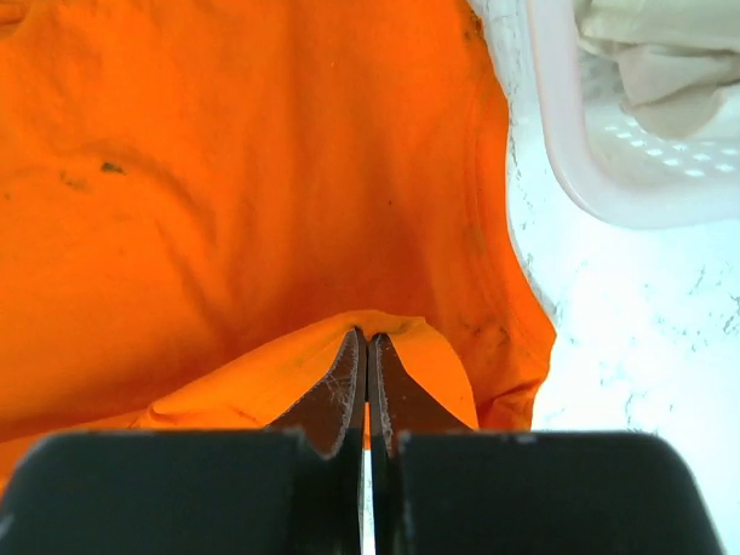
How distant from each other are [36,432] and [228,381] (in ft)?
0.591

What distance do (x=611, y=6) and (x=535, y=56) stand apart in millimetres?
82

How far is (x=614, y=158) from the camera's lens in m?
0.194

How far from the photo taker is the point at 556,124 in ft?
0.494

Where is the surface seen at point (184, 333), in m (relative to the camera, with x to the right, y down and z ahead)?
(-0.115, 0.035, 0.294)

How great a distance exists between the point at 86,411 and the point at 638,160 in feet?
1.150

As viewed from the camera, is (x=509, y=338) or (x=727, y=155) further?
(x=509, y=338)

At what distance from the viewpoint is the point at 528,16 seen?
5.60 inches

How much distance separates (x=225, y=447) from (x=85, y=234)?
0.297 metres

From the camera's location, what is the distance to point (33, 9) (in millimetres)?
245

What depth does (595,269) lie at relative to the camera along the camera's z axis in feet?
0.892

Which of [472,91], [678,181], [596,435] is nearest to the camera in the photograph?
[596,435]

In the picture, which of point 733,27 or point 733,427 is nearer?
point 733,27

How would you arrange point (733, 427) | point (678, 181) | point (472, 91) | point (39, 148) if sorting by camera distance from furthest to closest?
1. point (733, 427)
2. point (39, 148)
3. point (472, 91)
4. point (678, 181)

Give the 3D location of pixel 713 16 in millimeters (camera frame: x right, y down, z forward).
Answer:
(131, -99, 177)

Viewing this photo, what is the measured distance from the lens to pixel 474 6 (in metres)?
0.235

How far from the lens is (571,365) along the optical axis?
11.39 inches

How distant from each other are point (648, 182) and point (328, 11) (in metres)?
0.172

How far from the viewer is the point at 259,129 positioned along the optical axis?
25.6 centimetres

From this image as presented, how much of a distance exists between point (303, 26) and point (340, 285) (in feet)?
0.454

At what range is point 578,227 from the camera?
26.6 cm

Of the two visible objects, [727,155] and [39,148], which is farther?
[39,148]

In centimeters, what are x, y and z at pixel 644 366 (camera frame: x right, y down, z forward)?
(16.9, 5.5, 28.7)
